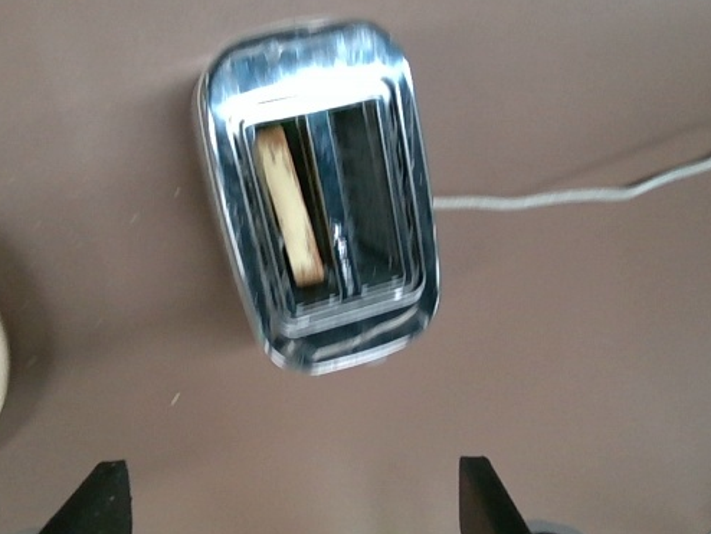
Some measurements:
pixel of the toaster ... <308, 337>
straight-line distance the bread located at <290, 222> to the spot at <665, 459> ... 74.9 centimeters
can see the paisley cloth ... false
